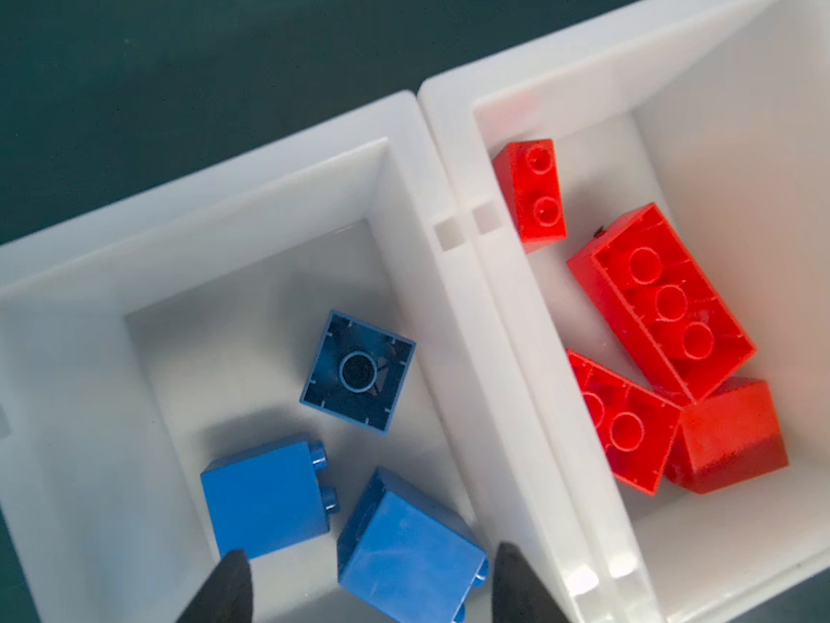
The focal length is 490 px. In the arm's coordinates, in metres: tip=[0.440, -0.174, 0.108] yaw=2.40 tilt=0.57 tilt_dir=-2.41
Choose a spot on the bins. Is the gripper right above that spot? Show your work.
Bins: pixel (442, 162)
Spot straight below the gripper: (350, 437)
Gap right in the image ≈ 0.020 m
Gap up in the image ≈ 0.078 m
Image right, in the arm's axes = (cos(yaw), sin(yaw)) = (cos(2.40), sin(2.40)) = (-0.737, 0.675)
Image up, in the arm's axes = (-sin(yaw), cos(yaw)) = (-0.675, -0.737)
Move = gap right × image right + gap up × image up = 0.020 × (-0.737, 0.675) + 0.078 × (-0.675, -0.737) = (-0.067, -0.044) m
Target = tip + move = (0.440, -0.174) + (-0.067, -0.044) = (0.373, -0.218) m
Length of the move = √((-0.067)² + (-0.044)²) = 0.080 m
Lined up (within 0.02 m)? 0.080 ≥ 0.02, so no
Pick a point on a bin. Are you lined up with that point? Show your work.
Bin: pixel (43, 382)
Spot straight below the gripper: (350, 437)
Gap right in the image ≈ -0.078 m
Gap up in the image ≈ 0.027 m
Image right, in the arm's axes = (cos(yaw), sin(yaw)) = (cos(2.40), sin(2.40)) = (-0.737, 0.675)
Image up, in the arm's axes = (-sin(yaw), cos(yaw)) = (-0.675, -0.737)
Move = gap right × image right + gap up × image up = -0.078 × (-0.737, 0.675) + 0.027 × (-0.675, -0.737) = (0.039, -0.073) m
Target = tip + move = (0.440, -0.174) + (0.039, -0.073) = (0.479, -0.247) m
Length of the move = √(0.039² + (-0.073)²) = 0.083 m
Lined up (within 0.02 m)? 0.083 ≥ 0.02, so no
